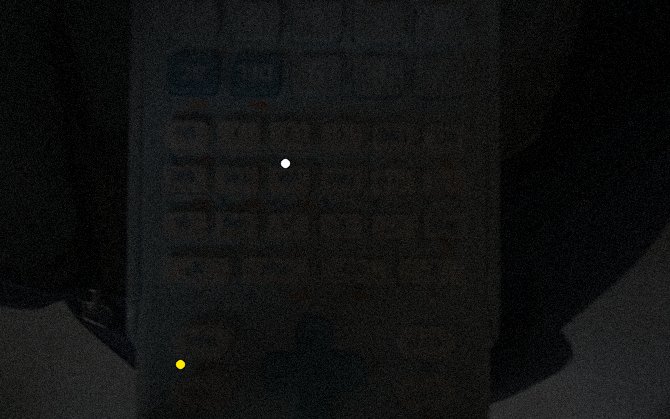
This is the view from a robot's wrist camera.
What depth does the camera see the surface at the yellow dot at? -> 3.1 inches.
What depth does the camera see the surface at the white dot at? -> 3.3 inches.
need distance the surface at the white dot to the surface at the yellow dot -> 1.8 inches.
